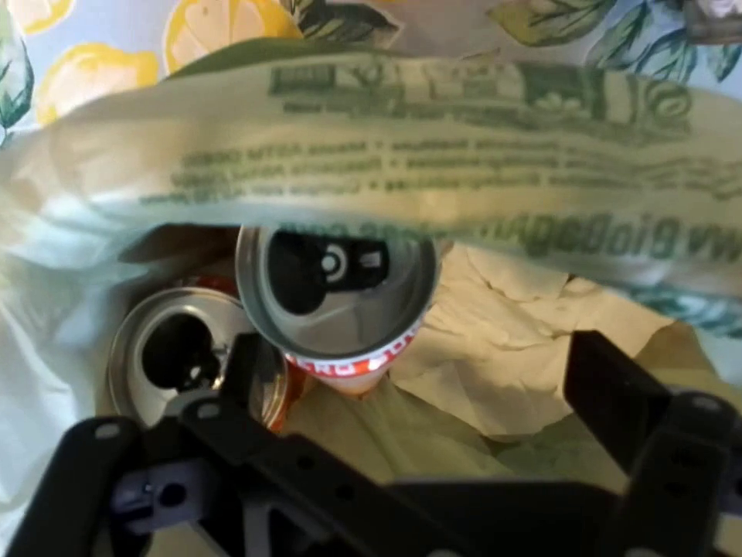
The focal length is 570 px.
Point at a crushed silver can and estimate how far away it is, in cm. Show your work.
Location: (334, 291)
Edges: (244, 306), (421, 319)
Size in the image = √((421 - 244)² + (319 - 306)²) = 177 px
Actual size ≈ 4.4 cm
Depth = focal length · actual size / size in the image = 570 · 4.4 / 177 = 14.2 cm
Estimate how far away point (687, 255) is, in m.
0.088
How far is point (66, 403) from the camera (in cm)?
12.5
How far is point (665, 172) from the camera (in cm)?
8.6
